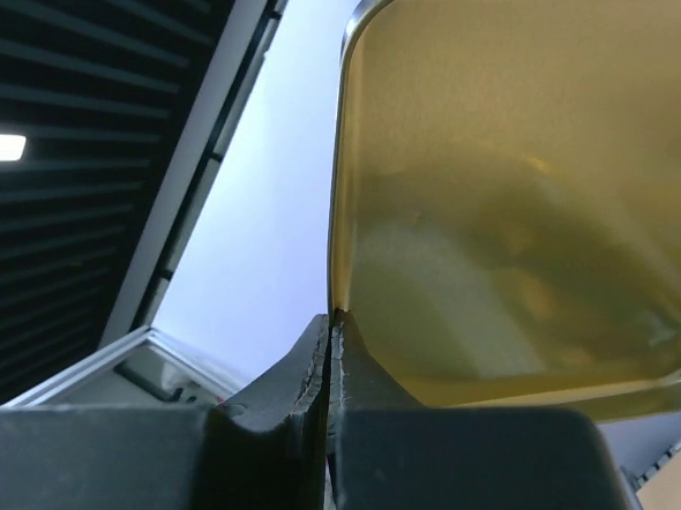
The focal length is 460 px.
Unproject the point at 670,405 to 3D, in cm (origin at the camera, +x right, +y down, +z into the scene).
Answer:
(15.7, 7.2, 21.0)

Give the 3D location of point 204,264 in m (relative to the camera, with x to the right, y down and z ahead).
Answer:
(-0.271, 0.020, 0.916)

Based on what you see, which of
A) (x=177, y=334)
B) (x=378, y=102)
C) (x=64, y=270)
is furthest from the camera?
(x=64, y=270)

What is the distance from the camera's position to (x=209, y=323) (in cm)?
93.3

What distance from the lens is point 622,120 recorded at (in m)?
0.177

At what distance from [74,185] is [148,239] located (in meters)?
0.751

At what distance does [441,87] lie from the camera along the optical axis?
6.31 inches

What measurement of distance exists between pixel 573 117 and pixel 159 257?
9.584ft

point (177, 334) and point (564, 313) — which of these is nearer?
point (564, 313)

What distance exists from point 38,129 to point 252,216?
1.413m

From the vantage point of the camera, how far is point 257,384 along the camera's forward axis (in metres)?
0.087

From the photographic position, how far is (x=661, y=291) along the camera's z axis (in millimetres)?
198

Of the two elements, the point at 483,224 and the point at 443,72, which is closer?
the point at 443,72

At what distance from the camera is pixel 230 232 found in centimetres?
88.8

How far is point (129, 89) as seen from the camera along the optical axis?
6.938 feet

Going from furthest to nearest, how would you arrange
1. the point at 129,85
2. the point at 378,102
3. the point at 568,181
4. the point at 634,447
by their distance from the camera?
the point at 129,85 → the point at 634,447 → the point at 568,181 → the point at 378,102

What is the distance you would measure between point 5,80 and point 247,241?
51.27 inches

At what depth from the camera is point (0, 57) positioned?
151.1 cm

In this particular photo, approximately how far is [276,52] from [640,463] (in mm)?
967

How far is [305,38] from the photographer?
78.3cm

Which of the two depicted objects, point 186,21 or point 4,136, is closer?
point 4,136

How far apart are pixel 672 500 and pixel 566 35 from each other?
2.599 ft

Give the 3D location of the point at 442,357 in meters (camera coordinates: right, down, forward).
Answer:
(0.045, 0.045, 0.201)
